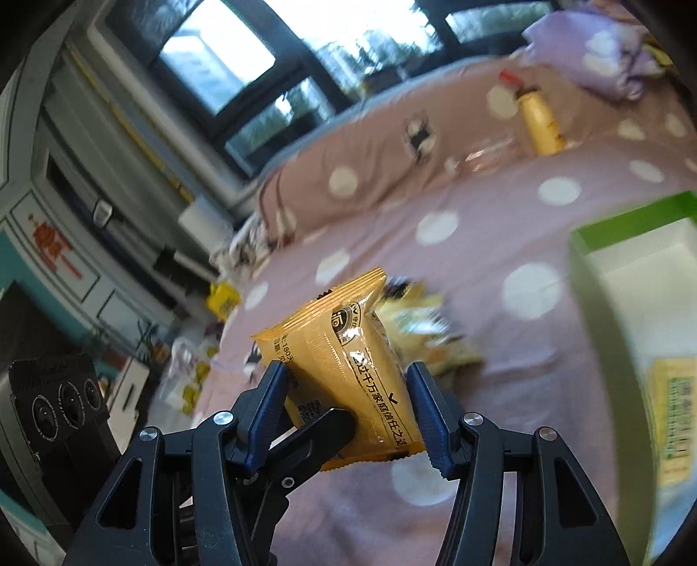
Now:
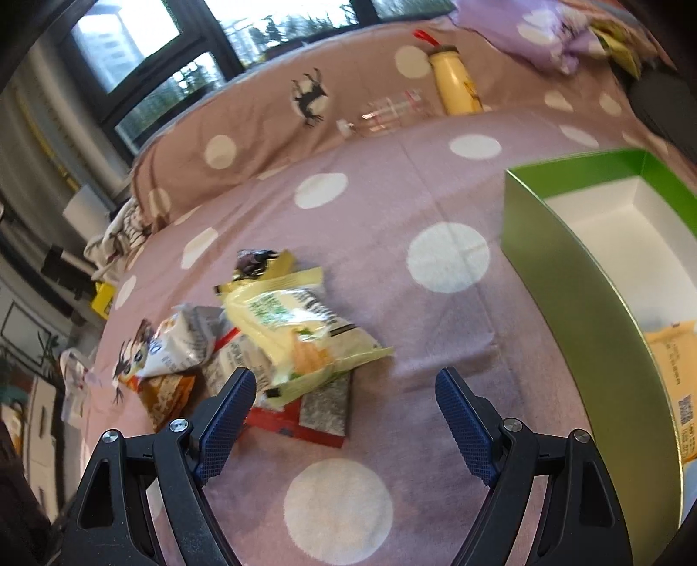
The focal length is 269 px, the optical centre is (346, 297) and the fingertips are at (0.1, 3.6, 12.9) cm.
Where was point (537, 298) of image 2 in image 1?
[590, 326]
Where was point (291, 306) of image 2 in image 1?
[424, 320]
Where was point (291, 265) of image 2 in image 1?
[422, 290]
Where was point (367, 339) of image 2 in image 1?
[470, 347]
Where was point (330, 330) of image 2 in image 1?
[447, 339]
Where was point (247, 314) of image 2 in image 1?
[393, 324]
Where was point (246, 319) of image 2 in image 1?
[392, 328]
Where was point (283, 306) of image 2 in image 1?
[418, 319]
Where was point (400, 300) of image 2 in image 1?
[495, 321]
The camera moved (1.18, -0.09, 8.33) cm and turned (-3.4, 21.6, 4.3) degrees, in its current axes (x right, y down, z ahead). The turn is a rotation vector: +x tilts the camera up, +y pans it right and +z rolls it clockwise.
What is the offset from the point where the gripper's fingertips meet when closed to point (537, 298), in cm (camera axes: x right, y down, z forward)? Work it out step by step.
In image 1: (590, 326)
Lens distortion: too large to triangulate
Depth ≈ 14.5 cm
Right of the camera ≈ 12.6 cm
Down from the camera ≈ 0.1 cm
Offset = (right, down, depth) − fingertips = (12.6, 0.1, 14.5) − (0.1, 3.6, 12.9) = (12.5, -3.5, 1.6) cm
Between the fingers? no
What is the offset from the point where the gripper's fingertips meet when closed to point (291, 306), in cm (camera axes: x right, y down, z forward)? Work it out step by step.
In image 1: (424, 320)
Lens distortion: too large to triangulate
Depth ≈ 15.9 cm
Right of the camera = (x − centre x) × depth / focal length = (291 − 346) × 15.9 / 269 = -3.3 cm
Down from the camera = (y − centre y) × depth / focal length = (306 − 297) × 15.9 / 269 = 0.5 cm
Offset = (right, down, depth) − fingertips = (-3.3, 0.5, 15.9) − (0.1, 3.6, 12.9) = (-3.4, -3.1, 3.0) cm
Between the fingers? no
